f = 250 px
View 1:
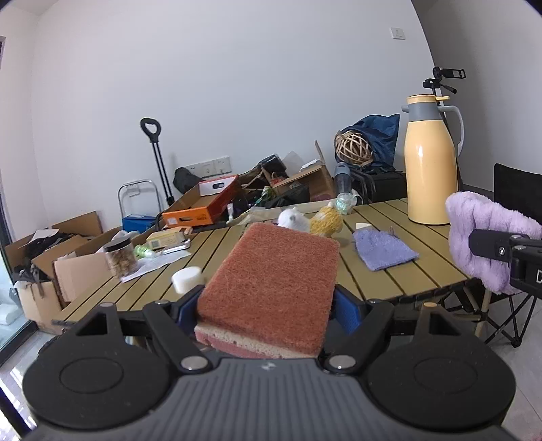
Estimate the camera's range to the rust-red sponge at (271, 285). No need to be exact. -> The rust-red sponge at (271, 285) appears at a camera distance of 139 millimetres.
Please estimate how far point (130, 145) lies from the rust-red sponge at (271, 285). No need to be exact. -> In the real scene, point (130, 145) and the rust-red sponge at (271, 285) are separated by 1580 millimetres, point to point.
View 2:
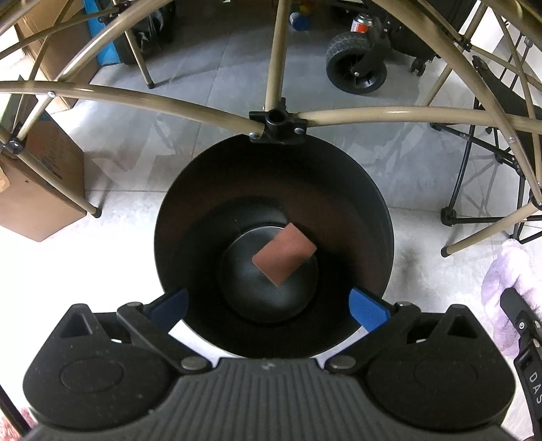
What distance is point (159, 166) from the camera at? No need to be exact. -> Along the camera's viewing axis, point (159, 166) is 548 millimetres out.
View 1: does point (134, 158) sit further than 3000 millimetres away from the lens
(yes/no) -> No.
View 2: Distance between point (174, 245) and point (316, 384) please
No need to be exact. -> The real-world distance between point (174, 245) and point (316, 384) is approximately 220 millimetres.
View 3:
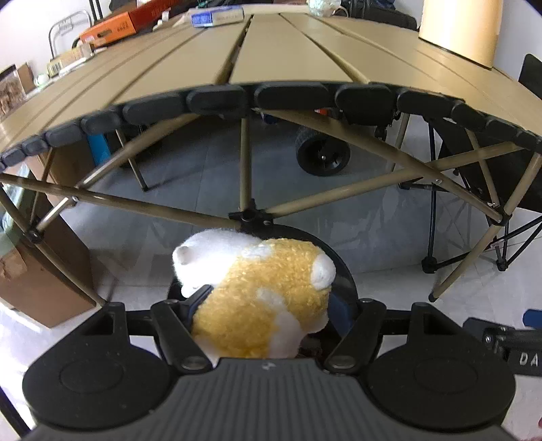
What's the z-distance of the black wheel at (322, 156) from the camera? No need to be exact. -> The black wheel at (322, 156) lies at roughly 729 millimetres from the camera.
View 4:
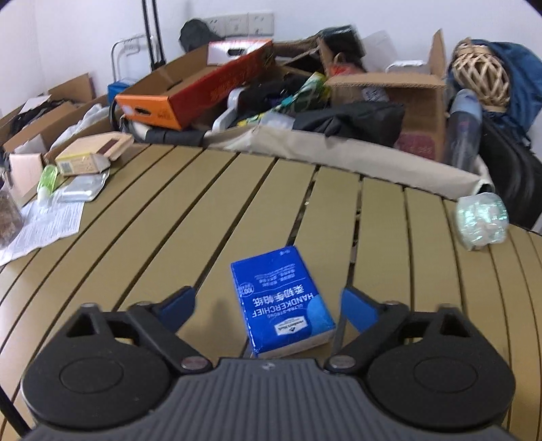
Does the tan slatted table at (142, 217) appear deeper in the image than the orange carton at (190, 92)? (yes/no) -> No.
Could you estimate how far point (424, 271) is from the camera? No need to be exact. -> The camera sees point (424, 271) at a depth of 208 millimetres.
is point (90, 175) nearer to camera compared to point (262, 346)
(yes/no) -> No.
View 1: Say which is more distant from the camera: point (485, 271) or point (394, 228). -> Comparing how far point (485, 271) and point (394, 228) are from the camera, the farther is point (394, 228).
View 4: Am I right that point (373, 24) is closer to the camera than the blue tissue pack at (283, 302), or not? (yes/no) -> No.
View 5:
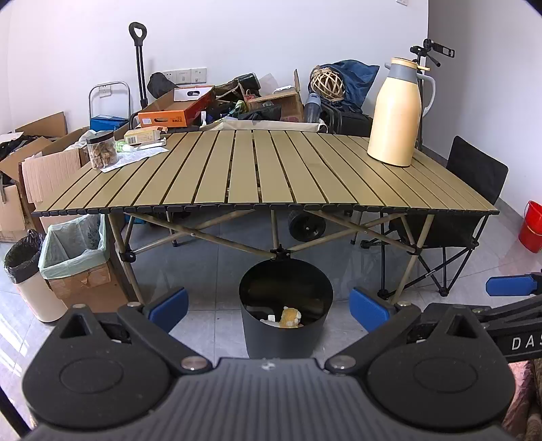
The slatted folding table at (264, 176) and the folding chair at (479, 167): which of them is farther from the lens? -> Checking the slatted folding table at (264, 176) against the folding chair at (479, 167), the farther from the camera turns out to be the folding chair.
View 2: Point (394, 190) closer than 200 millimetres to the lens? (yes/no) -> No.
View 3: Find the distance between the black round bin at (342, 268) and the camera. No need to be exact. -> The range from the camera to the black round bin at (342, 268) is 285 millimetres.
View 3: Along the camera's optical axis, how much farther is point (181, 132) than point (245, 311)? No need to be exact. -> The difference in camera distance, point (181, 132) minus point (245, 311), is 930 millimetres.
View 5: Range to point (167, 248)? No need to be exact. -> The depth at point (167, 248) is 1079 millimetres.
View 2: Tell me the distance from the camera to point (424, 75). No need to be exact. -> From where the picture was taken, point (424, 75) is about 697 millimetres away.
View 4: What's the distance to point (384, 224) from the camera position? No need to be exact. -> The estimated depth of point (384, 224) from the camera is 254 millimetres.
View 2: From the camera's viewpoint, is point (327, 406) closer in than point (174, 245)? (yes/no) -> Yes.
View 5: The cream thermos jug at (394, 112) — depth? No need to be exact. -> The cream thermos jug at (394, 112) is at a depth of 581 millimetres.
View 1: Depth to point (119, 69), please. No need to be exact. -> Point (119, 69) appears at a camera distance of 1209 millimetres.
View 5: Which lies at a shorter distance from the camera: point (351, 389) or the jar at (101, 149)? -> Point (351, 389) and the jar at (101, 149) differ in depth, and the closer of them is point (351, 389).
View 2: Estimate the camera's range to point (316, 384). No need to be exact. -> Point (316, 384) has a depth from the camera of 51 millimetres.
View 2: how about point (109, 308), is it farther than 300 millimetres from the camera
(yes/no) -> Yes.
